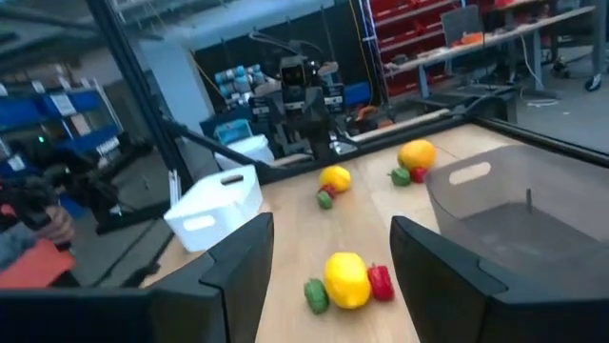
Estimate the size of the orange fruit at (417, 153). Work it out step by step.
Real size ≈ 6.7 cm
Opposite edges: (397, 155), (434, 153)
Size in the image = sqrt((434 - 397)^2 + (155 - 153)^2) = 37 px
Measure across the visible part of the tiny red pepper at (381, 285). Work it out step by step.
Real size ≈ 3.6 cm
Opposite edges: (376, 266), (385, 300)
Size in the image = sqrt((385 - 376)^2 + (300 - 266)^2) = 35 px
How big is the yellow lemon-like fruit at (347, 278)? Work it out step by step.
Real size ≈ 5.8 cm
Opposite edges: (347, 252), (347, 309)
Size in the image = 309 - 252 = 57 px
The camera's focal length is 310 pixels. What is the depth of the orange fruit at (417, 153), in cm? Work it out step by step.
Depth = focal length * real size / size in the image = 310 * 6.7 / 37 = 56.1 cm
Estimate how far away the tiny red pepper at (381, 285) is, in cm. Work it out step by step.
Depth = focal length * real size / size in the image = 310 * 3.6 / 35 = 31.9 cm
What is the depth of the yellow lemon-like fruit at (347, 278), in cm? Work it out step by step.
Depth = focal length * real size / size in the image = 310 * 5.8 / 57 = 31.5 cm
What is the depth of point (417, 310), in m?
0.086
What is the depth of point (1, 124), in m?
2.797
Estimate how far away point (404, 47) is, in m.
3.878
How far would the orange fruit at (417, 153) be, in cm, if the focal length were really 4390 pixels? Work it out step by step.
Depth = focal length * real size / size in the image = 4390 * 6.7 / 37 = 794.9 cm
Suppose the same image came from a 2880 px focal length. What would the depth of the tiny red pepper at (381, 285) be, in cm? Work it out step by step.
Depth = focal length * real size / size in the image = 2880 * 3.6 / 35 = 296.2 cm
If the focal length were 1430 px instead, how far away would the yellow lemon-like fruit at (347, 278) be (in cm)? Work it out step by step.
Depth = focal length * real size / size in the image = 1430 * 5.8 / 57 = 145.5 cm
